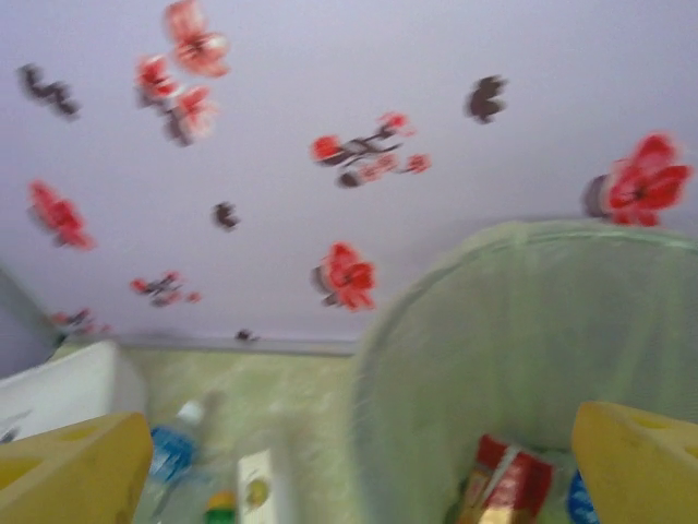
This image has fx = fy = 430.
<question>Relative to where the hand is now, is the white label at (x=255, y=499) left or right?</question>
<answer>Left</answer>
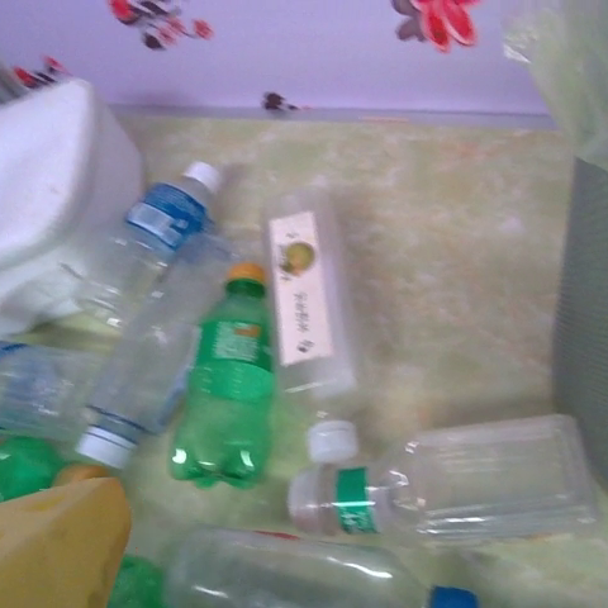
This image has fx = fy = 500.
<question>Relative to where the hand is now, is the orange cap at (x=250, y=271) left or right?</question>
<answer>Left</answer>
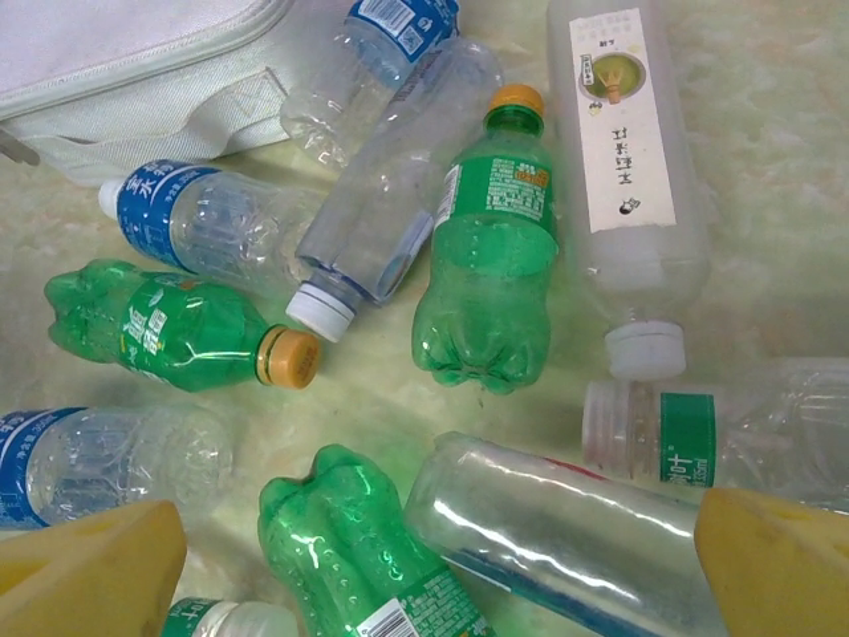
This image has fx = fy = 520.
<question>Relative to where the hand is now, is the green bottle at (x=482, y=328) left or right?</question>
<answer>Right</answer>
